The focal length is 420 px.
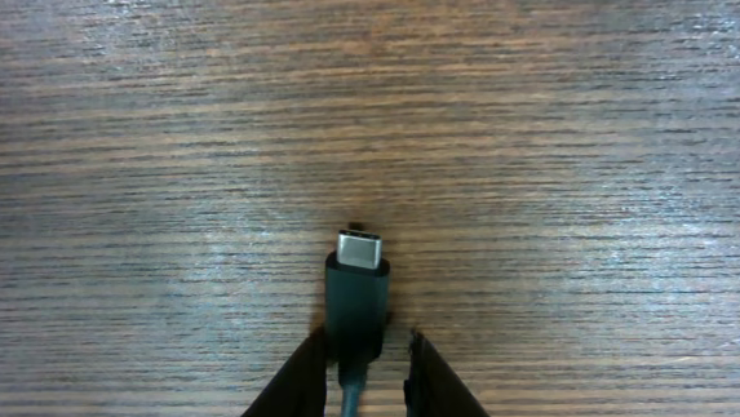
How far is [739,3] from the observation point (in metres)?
0.061

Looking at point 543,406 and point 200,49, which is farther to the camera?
point 543,406

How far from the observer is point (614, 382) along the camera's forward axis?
10.0 centimetres

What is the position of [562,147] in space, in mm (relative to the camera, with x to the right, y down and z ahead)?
(33, -10, 72)

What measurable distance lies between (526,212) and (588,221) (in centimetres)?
1.2

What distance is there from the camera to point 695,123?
6.9cm

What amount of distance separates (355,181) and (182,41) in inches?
1.42

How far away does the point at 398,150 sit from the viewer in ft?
0.240

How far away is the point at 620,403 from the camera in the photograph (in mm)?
104

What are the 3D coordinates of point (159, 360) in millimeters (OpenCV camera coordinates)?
(-51, 37, 100)

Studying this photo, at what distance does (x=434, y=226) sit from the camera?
3.16 inches

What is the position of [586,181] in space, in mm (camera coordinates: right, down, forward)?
(39, -5, 75)

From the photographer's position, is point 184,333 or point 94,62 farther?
point 184,333

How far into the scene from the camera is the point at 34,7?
63mm

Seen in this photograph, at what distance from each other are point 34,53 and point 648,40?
97 millimetres

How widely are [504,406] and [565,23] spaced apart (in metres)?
0.088

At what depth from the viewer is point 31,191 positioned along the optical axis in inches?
3.10

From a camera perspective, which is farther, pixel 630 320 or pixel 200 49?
pixel 630 320

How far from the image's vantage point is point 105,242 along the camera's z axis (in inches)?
3.31

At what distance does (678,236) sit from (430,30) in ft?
0.203

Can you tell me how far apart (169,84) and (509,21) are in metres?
0.055
